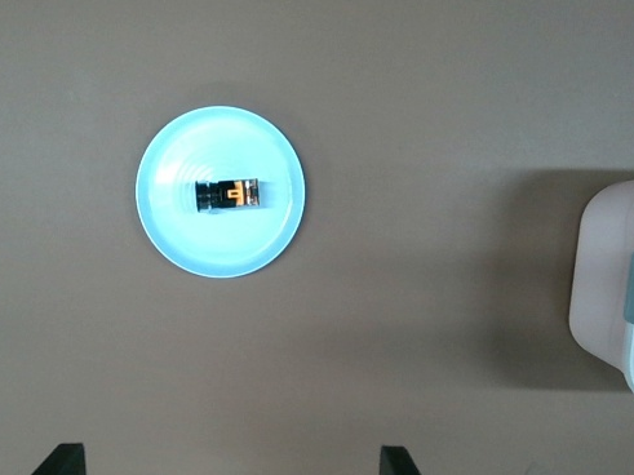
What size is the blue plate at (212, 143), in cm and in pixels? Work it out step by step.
Real span ≈ 18.7 cm
Edge pixels: (220, 106), (220, 276)
Apparent span = 276 − 106 = 170 px
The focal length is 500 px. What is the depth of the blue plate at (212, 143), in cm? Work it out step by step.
Depth = focal length × real span / apparent span = 500 × 18.7 / 170 = 55.0 cm
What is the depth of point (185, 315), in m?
0.592
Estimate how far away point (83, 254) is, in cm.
58.3
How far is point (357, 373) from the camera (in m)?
0.600
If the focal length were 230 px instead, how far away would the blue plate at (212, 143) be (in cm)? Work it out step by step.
Depth = focal length × real span / apparent span = 230 × 18.7 / 170 = 25.3 cm
